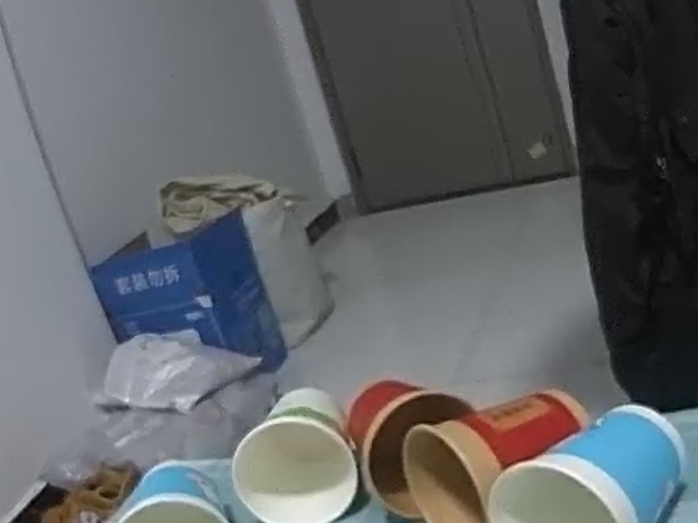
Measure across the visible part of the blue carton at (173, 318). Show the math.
Actual span ≈ 34.8 cm
Edge pixels: (117, 338), (263, 288)
Span in the image = √((263 − 117)² + (338 − 288)²) = 154 px
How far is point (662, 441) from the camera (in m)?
0.346
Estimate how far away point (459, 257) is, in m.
2.169
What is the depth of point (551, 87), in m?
2.579
